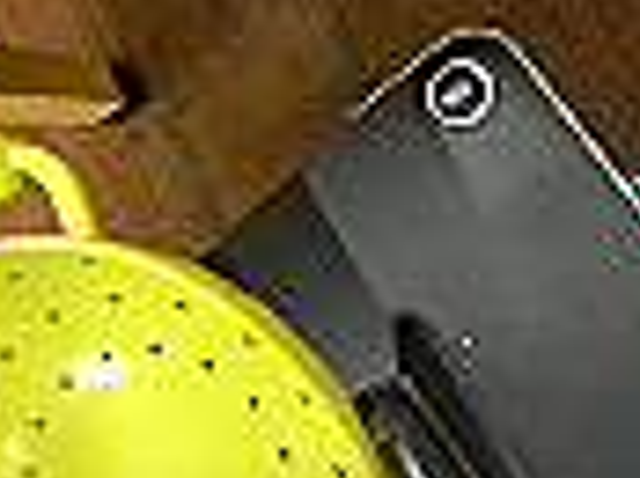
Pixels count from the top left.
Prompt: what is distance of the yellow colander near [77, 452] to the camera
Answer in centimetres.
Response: About 16 cm.

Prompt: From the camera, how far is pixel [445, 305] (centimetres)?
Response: 60 cm from the camera.

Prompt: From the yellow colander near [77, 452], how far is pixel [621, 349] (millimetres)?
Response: Roughly 470 mm in a straight line.

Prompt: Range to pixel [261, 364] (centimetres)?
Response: 15 cm from the camera.

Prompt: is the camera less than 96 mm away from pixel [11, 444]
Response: no

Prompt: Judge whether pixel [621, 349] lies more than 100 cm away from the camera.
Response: no

